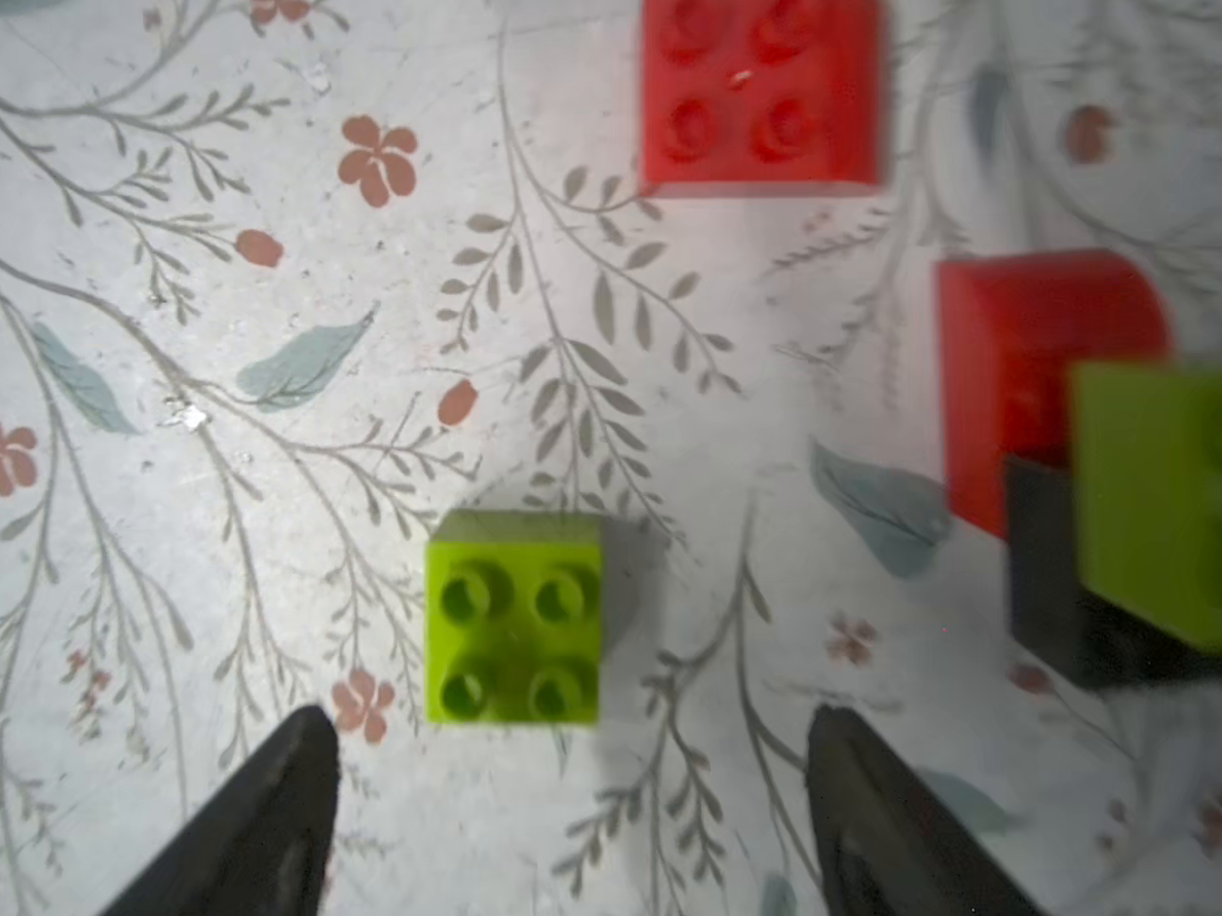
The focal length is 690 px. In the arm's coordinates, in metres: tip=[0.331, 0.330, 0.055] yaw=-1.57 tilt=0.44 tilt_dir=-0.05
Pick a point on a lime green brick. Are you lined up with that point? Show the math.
Lime green brick: at (511, 567)
Spot straight below the gripper: (581, 657)
Gap right in the picture: about -0.013 m
Gap up in the picture: about 0.015 m
Picture right, in the arm's axes = (cos(yaw), sin(yaw)) = (cos(-1.57), sin(-1.57)) = (0.001, -1.000)
Picture up, in the arm's axes = (-sin(yaw), cos(yaw)) = (1.000, 0.001)
Move = gap right * picture right + gap up * picture up = -0.013 * (0.001, -1.000) + 0.015 * (1.000, 0.001) = (0.015, 0.013) m
Target = tip + move = (0.331, 0.330) + (0.015, 0.013) = (0.346, 0.343) m
Length of the move = sqrt(0.015^2 + 0.013^2) = 0.01985 m
Lined up (within 0.02 m)? 0.01985 < 0.02, so yes
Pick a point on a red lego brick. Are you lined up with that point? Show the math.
Red lego brick: at (758, 53)
Spot straight below the gripper: (581, 657)
Gap right in the picture: about 0.029 m
Gap up in the picture: about 0.099 m
Picture right, in the arm's axes = (cos(yaw), sin(yaw)) = (cos(-1.57), sin(-1.57)) = (0.001, -1.000)
Picture up, in the arm's axes = (-sin(yaw), cos(yaw)) = (1.000, 0.001)
Move = gap right * picture right + gap up * picture up = 0.029 * (0.001, -1.000) + 0.099 * (1.000, 0.001) = (0.099, -0.029) m
Target = tip + move = (0.331, 0.330) + (0.099, -0.029) = (0.430, 0.301) m
Length of the move = sqrt(0.099^2 + (-0.029)^2) = 0.103 m
Lined up (within 0.02 m)? 0.103 >= 0.02, so no
